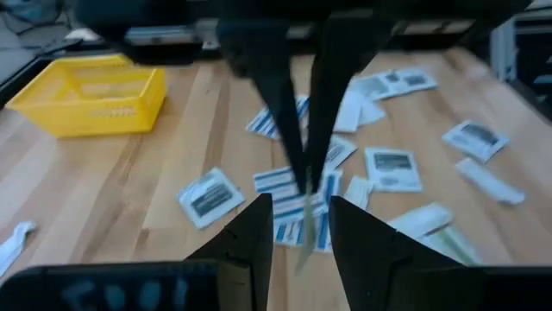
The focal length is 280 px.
Q: Estimate where the blue-striped strip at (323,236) is relative to the camera in 3D, returning x, y, z in metres with axes x forward, y left, z up.
A: [0.237, -0.038, -0.066]
Q: With axes x forward, y left, z up, give the vector in metres that goes from the camera to the white packet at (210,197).
A: [0.271, 0.066, -0.038]
